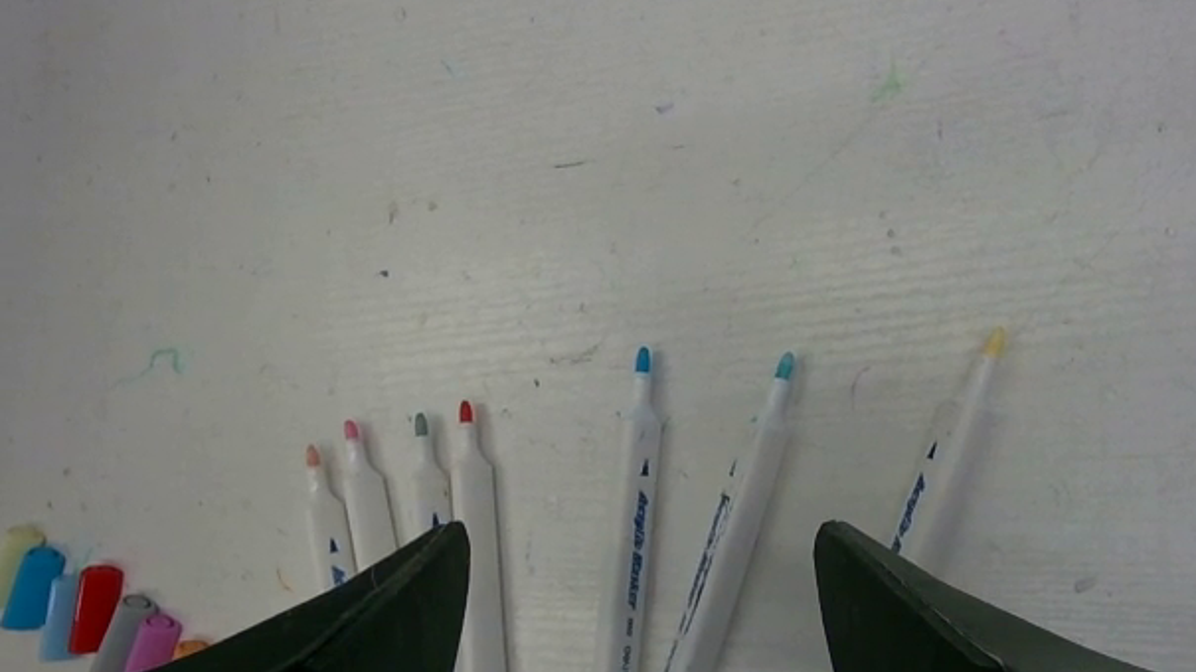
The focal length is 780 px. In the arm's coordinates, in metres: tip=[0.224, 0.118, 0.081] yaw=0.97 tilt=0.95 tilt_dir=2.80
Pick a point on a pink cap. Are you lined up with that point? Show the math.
Pink cap: at (161, 631)
Spot straight below the gripper: (725, 489)
Gap right in the image ~ -0.204 m
Gap up in the image ~ -0.055 m
Image right, in the arm's axes = (cos(yaw), sin(yaw)) = (cos(0.97), sin(0.97)) = (0.565, 0.825)
Image up, in the arm's axes = (-sin(yaw), cos(yaw)) = (-0.825, 0.565)
Move = gap right * image right + gap up * image up = -0.204 * (0.565, 0.825) + (-0.055) * (-0.825, 0.565) = (-0.070, -0.199) m
New position = tip + move = (0.224, 0.118) + (-0.070, -0.199) = (0.154, -0.081) m
Length of the move = sqrt((-0.070)**2 + (-0.199)**2) = 0.211 m
Lined up (within 0.02 m)? 0.211 >= 0.02, so no
